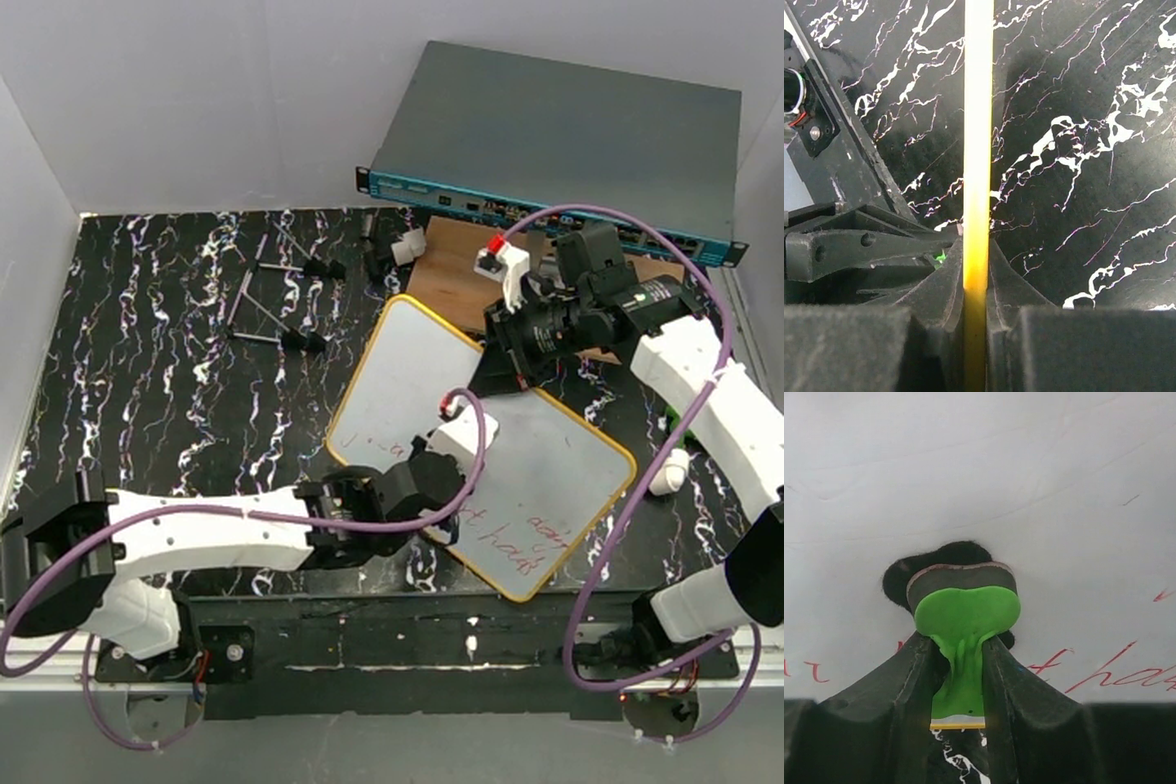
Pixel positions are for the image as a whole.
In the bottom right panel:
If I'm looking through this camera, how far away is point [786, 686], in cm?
approximately 18.0 centimetres
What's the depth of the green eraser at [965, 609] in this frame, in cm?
approximately 11.8 centimetres
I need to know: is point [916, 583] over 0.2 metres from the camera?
no
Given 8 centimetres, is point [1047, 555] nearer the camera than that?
no
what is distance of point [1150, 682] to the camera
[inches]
approximately 8.2 inches
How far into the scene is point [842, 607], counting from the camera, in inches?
approximately 5.5 inches
